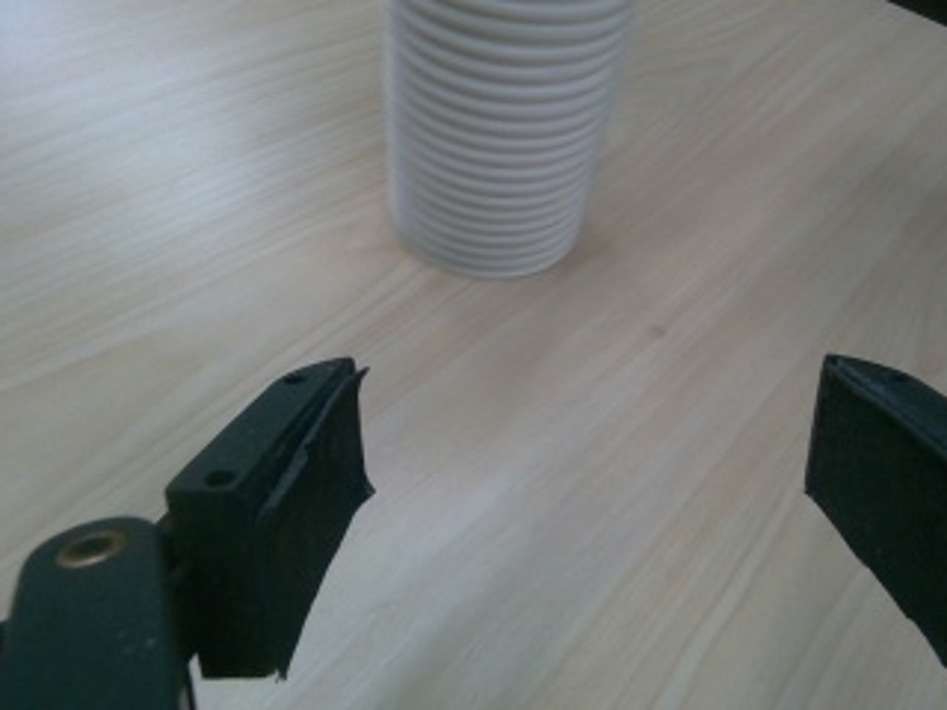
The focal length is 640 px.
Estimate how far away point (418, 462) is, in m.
0.183
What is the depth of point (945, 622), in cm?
7.1
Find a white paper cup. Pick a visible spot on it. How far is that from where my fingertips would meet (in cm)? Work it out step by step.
Where the fingertips would meet: pixel (578, 398), depth ≈ 11.4 cm
White paper cup: pixel (504, 66), depth ≈ 17.0 cm
Forward = object depth − fingertip depth = 17.0 − 11.4 = 5.6 cm
Right of the fingertips ≈ -1.5 cm
Down from the fingertips ≈ -8.4 cm
Total distance = √(forward² + right² + down²) = √(5.6² + (-1.5)² + (-8.4)²) = 10.2 cm
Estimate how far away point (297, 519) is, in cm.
7.6
